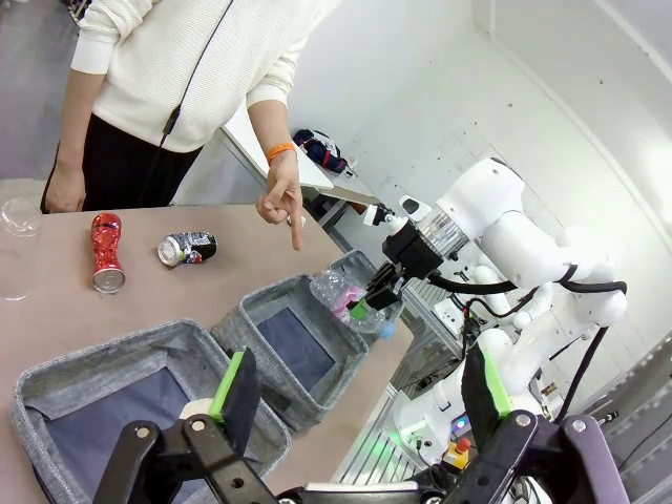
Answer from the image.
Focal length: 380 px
How much farther away does the spot at pixel 549,230 sit than the spot at pixel 639,88? 145 cm
How far are the spot at pixel 30,169 and the spot at pixel 280,406 from each other? 193 cm
What is the depth value of the spot at pixel 280,406? 55 cm
What's the distance from my viewpoint to the spot at pixel 408,69? 332 cm
what's the real distance the spot at pixel 61,224 to the spot at pixel 408,69 352 cm
